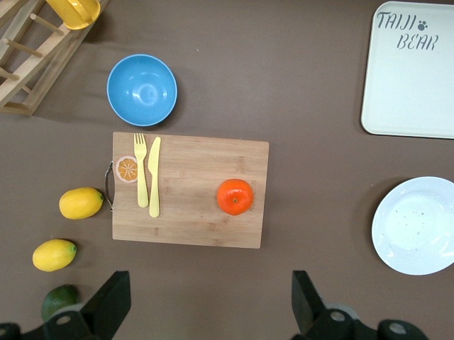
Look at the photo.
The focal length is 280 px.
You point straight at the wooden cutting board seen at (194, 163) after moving 6.4cm left and 4.6cm up.
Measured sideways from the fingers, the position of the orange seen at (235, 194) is 2.2cm right.
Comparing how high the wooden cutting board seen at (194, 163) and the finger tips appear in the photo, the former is higher.
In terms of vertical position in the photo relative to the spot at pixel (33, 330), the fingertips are further up.
